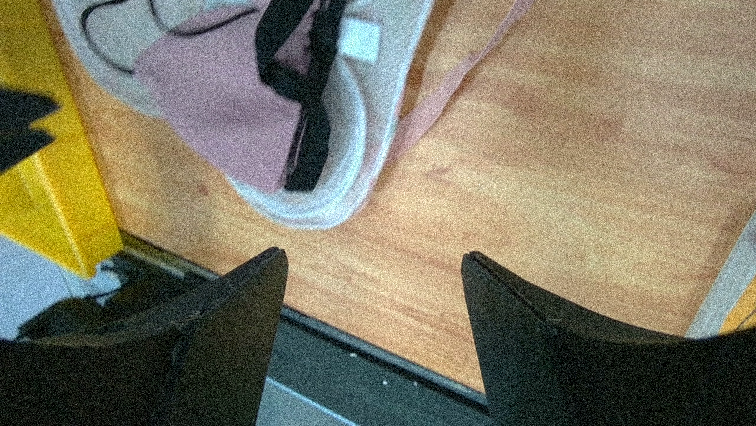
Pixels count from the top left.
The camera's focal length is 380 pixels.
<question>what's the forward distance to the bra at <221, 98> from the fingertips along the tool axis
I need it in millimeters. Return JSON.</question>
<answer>{"estimate_mm": 159}</answer>
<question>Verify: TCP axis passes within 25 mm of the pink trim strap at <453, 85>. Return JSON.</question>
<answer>{"estimate": false}</answer>
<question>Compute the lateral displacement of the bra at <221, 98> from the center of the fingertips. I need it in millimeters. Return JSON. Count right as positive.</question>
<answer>{"right_mm": -111}</answer>
